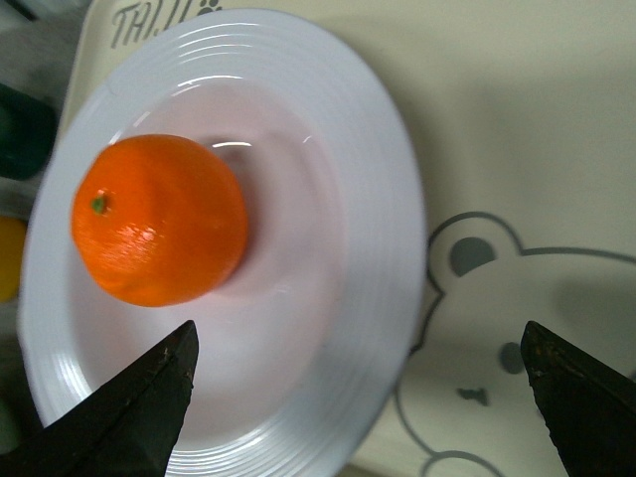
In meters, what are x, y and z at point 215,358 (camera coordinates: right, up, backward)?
(-0.050, -0.055, -0.190)

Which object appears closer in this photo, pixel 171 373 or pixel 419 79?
pixel 171 373

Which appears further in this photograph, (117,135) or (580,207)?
(117,135)

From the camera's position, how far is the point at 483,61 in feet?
0.499

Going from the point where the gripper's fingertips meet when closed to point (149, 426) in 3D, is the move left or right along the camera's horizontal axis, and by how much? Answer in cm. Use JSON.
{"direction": "left", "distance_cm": 4.1}

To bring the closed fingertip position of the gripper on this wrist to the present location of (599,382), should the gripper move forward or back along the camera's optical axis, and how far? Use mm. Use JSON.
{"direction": "back", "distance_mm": 24}

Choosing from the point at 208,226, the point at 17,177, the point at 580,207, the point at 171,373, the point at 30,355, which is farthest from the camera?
the point at 17,177

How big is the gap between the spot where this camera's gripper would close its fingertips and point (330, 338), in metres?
0.037

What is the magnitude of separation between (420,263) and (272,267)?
81 mm

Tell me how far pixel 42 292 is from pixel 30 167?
0.138m

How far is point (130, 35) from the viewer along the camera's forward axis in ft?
0.889

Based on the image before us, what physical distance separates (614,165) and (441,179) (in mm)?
55

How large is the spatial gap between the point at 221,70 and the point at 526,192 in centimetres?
14.1

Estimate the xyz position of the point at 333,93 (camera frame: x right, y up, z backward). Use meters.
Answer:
(0.006, 0.056, -0.147)

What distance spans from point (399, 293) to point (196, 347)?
6.2 centimetres

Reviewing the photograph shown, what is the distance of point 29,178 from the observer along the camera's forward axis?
312 mm

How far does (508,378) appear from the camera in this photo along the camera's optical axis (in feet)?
0.433

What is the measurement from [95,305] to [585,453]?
0.224 meters

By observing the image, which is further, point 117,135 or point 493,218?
point 117,135

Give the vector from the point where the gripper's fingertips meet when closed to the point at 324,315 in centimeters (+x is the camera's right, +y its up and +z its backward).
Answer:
(-0.5, -0.8, -6.7)

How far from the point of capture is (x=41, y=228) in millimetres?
228

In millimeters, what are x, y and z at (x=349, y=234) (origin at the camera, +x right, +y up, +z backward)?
(11, 3, -142)

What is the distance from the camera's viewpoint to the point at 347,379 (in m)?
0.128

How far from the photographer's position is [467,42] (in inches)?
6.15

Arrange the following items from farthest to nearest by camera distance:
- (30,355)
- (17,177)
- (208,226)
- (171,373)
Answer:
(17,177), (30,355), (208,226), (171,373)

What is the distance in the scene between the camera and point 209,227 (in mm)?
157

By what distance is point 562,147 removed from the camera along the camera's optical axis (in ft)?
0.442
